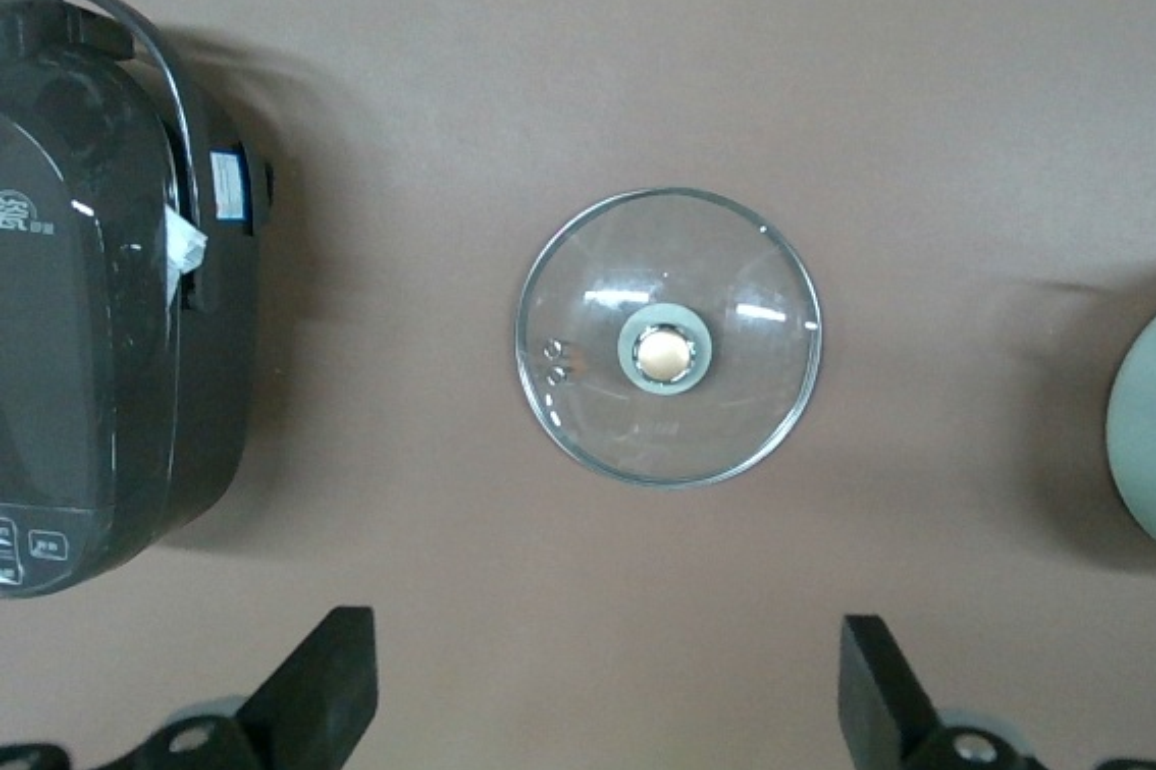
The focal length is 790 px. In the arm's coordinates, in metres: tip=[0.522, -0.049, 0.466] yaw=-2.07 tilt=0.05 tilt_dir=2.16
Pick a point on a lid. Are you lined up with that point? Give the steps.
Lid: pixel (667, 318)
Going straight down, the gripper lands at: (658, 368)
Error right in the image ≈ 0.007 m
Error up in the image ≈ 0.035 m
Image right, in the arm's axes = (cos(yaw), sin(yaw)) = (cos(-2.07), sin(-2.07)) = (-0.479, -0.878)
Image up, in the arm's axes = (-sin(yaw), cos(yaw)) = (0.878, -0.479)
Move = error right · image right + error up · image up = 0.007 · (-0.479, -0.878) + 0.035 · (0.878, -0.479) = (0.027, -0.023) m
New position = tip + move = (0.522, -0.049) + (0.027, -0.023) = (0.549, -0.072) m
Length of the move = √(0.027² + (-0.023)²) = 0.035 m
Lined up (within 0.02 m)? 0.035 ≥ 0.02, so no
